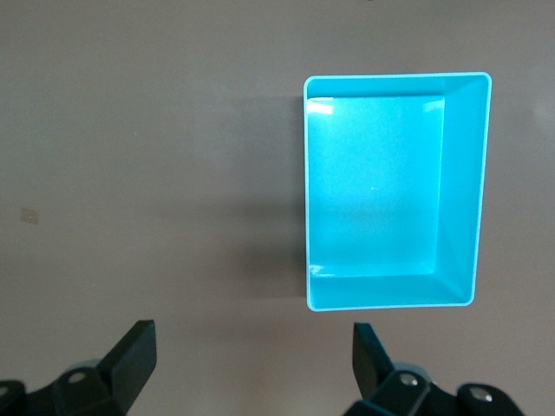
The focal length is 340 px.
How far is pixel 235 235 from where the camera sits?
55.9cm

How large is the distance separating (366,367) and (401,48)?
1.696 feet

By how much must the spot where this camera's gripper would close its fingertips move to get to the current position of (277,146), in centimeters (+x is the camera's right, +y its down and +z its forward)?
(0.8, -15.9, 37.2)

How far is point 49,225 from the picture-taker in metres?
0.55

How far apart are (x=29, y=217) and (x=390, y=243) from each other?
0.60 meters

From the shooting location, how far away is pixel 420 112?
0.53 meters

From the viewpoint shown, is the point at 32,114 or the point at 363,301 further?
the point at 32,114

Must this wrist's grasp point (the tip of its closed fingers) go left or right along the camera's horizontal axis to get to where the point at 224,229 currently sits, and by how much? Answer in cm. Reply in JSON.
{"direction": "left", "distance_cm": 8.1}

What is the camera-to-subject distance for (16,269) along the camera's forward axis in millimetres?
567

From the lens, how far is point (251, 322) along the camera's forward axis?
0.58 metres

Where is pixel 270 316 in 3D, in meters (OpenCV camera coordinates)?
(-0.015, 0.187, 0.583)

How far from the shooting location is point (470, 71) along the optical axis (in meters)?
0.52

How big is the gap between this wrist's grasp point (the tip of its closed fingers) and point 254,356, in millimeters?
478

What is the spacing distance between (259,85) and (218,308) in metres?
0.38

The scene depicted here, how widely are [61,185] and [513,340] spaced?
823mm

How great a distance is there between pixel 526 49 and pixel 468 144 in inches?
7.82

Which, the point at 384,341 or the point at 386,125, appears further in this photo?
the point at 384,341

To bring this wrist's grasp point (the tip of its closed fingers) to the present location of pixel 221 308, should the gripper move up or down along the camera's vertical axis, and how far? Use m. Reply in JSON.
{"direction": "down", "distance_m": 0.113}

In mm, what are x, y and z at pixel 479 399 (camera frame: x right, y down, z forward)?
(57, 54, 94)

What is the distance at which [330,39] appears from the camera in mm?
509

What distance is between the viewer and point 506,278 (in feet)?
1.88

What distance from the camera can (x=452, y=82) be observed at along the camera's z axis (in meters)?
0.45

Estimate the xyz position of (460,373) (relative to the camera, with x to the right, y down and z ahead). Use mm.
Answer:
(329, 300, 604)

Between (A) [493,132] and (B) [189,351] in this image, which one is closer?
(A) [493,132]

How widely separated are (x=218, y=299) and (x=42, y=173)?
35.4cm
